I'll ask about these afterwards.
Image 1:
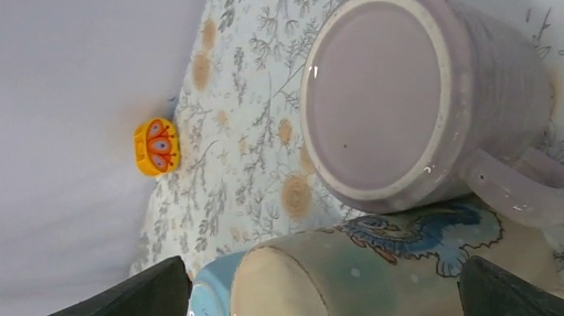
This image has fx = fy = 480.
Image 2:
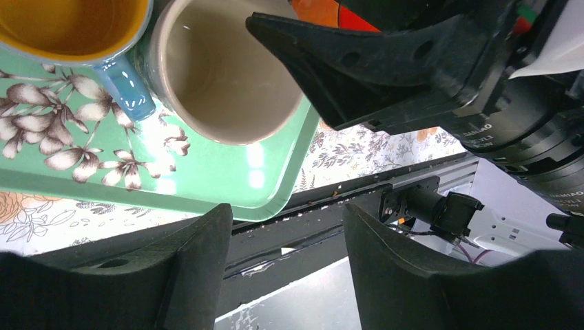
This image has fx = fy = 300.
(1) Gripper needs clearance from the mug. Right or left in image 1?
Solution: left
